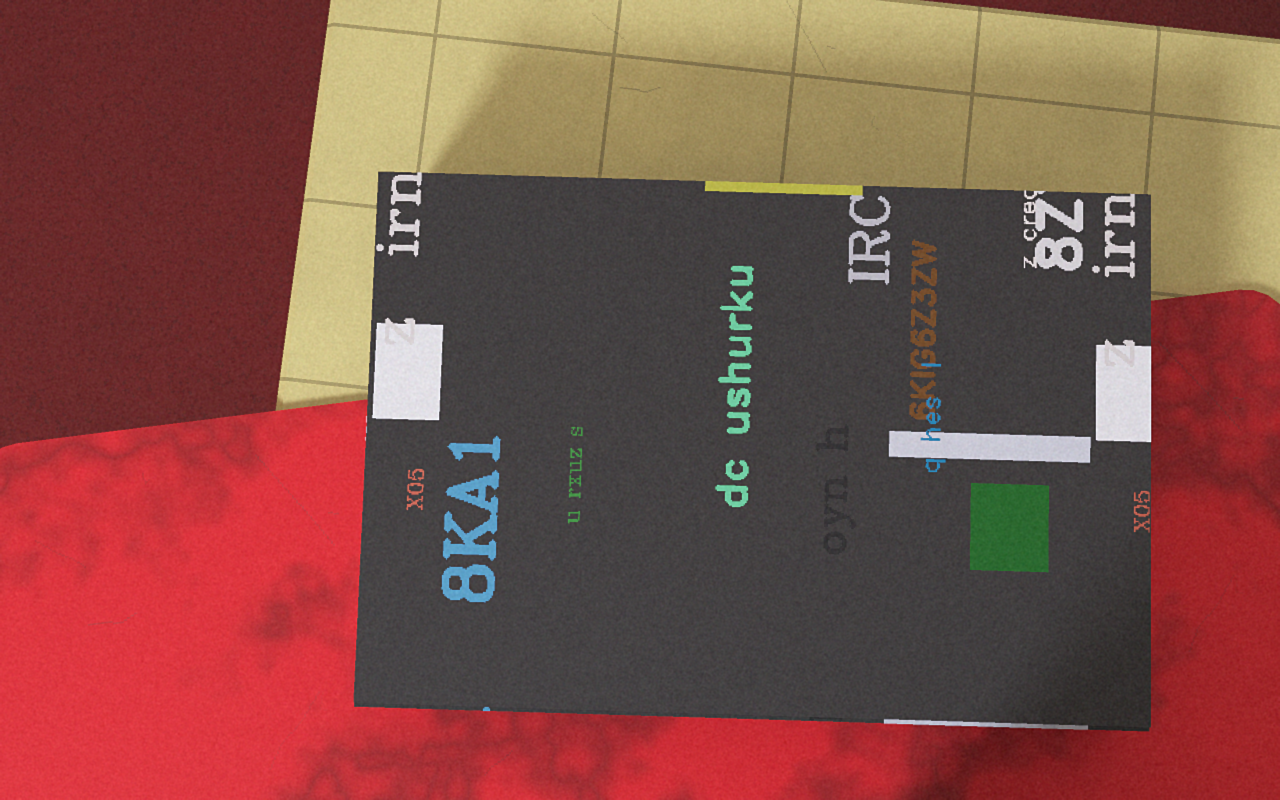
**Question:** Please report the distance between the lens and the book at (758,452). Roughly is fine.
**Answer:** 406mm

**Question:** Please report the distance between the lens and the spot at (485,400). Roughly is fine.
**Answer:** 408mm

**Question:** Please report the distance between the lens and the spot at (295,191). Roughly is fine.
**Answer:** 1159mm

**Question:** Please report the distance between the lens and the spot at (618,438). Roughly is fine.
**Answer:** 407mm

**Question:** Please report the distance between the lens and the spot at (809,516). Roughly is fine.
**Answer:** 405mm

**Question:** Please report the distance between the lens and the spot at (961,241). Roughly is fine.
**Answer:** 412mm

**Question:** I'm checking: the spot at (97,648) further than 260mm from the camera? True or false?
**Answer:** true

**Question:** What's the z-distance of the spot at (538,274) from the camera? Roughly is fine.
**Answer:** 411mm

